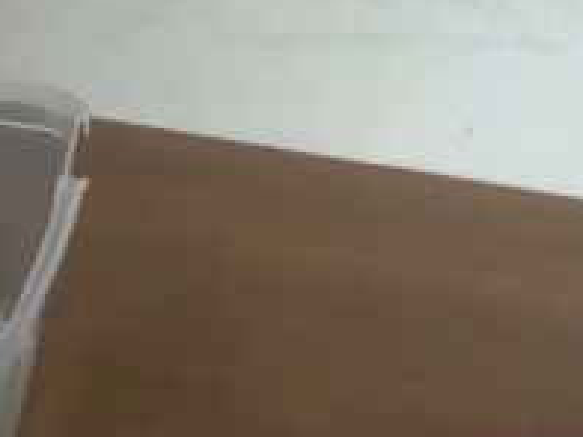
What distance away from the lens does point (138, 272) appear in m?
0.47

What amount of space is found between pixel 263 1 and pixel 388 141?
4.75 inches

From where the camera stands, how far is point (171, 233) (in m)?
0.51

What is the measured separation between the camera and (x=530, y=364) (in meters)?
0.47

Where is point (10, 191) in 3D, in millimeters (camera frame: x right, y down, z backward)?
(-117, -11, -389)

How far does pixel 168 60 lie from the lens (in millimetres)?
605

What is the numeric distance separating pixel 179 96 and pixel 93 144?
0.07m

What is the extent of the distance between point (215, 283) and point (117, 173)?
12.0 centimetres

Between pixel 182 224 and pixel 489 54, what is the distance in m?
0.22

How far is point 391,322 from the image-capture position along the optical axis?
0.48 metres

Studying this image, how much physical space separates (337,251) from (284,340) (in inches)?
3.71

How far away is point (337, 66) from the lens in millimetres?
608

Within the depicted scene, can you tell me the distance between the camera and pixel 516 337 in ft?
1.60

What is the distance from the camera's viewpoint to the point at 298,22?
1.950 feet

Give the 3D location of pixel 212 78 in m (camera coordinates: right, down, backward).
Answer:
(-0.051, -0.088, -0.610)

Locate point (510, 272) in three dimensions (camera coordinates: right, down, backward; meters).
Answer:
(0.115, 0.029, -0.547)

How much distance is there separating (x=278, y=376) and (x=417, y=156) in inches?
10.11

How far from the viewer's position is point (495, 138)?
2.072 feet
